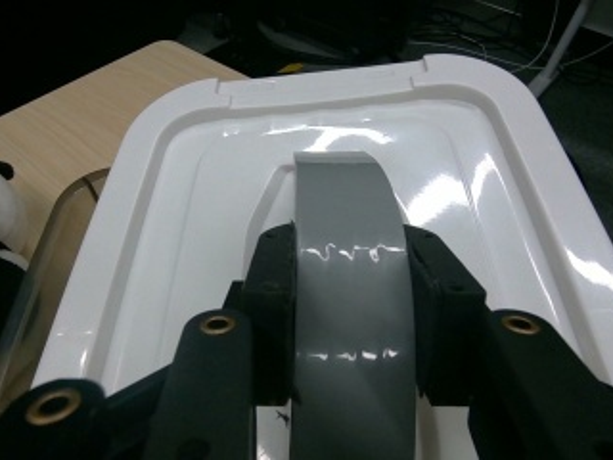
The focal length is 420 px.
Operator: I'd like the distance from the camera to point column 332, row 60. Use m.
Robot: 1.8 m
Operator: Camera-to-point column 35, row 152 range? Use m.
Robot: 0.5 m
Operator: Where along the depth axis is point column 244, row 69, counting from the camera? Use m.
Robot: 1.8 m
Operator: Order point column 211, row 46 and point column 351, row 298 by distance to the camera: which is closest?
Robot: Point column 351, row 298
